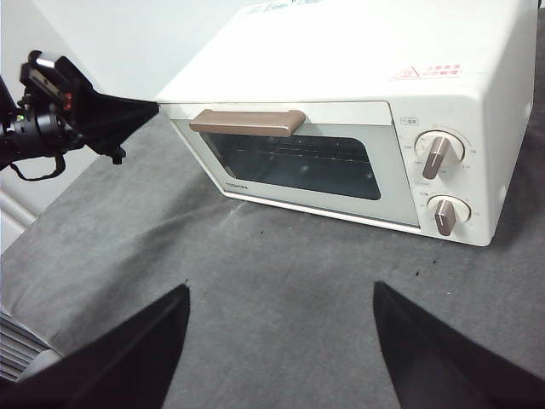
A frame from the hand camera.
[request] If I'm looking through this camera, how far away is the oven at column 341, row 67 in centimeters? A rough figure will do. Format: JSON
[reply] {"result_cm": 33}
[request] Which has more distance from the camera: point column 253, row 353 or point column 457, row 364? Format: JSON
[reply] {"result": "point column 253, row 353"}
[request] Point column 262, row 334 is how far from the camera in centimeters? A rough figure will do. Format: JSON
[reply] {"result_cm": 43}
